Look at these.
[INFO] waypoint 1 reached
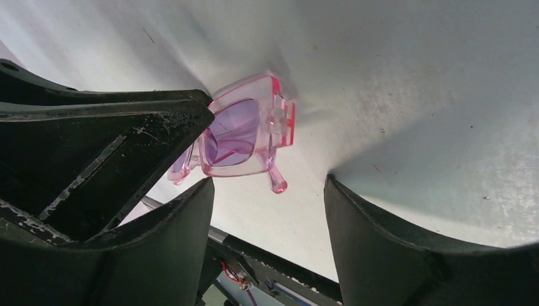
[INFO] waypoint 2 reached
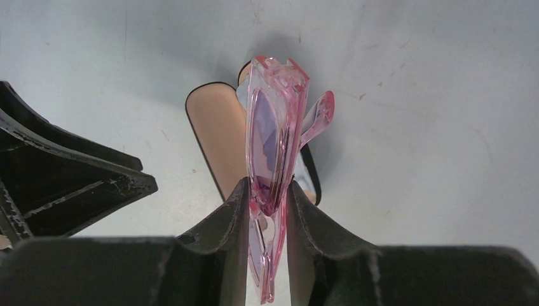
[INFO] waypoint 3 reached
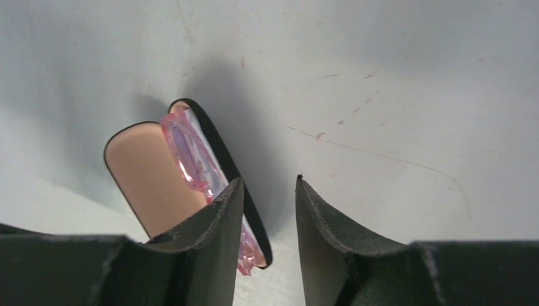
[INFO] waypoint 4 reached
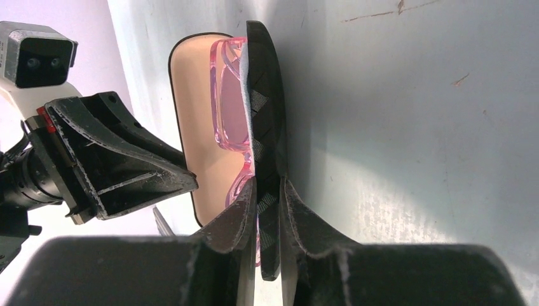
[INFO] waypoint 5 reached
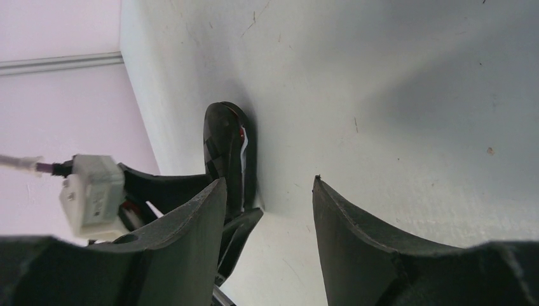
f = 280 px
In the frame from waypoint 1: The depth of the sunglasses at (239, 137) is 14.3 cm.
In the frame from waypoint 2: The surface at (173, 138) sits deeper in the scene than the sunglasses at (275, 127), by 21.5 cm.
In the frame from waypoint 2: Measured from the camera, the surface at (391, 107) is 27.6 cm away.
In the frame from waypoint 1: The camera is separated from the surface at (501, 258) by 4.0 cm.
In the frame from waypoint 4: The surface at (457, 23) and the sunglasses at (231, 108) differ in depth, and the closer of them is the surface at (457, 23).
